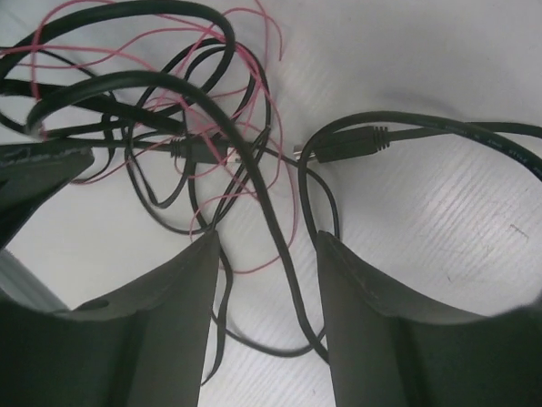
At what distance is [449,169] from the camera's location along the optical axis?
0.191 meters

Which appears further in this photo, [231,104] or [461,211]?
[231,104]

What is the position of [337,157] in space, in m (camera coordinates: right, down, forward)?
(0.038, -0.026, 0.201)

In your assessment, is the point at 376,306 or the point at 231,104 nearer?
the point at 376,306

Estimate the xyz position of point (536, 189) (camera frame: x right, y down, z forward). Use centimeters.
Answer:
(13.5, -0.7, 17.9)

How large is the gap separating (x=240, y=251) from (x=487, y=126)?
162 millimetres

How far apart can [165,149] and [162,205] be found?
41 millimetres

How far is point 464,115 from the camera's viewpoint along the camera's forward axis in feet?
0.603

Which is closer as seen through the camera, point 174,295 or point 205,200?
point 174,295

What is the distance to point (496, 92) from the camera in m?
0.177

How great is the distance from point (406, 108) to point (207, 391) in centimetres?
24.6

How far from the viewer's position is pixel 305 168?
0.678 ft

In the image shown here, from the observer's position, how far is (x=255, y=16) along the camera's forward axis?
0.211 m

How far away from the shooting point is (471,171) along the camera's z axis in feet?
0.614

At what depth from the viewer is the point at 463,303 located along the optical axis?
20.0cm

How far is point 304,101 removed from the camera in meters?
0.210

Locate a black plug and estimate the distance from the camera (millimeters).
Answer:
(358,144), 194 millimeters

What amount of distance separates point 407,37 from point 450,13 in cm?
2.2
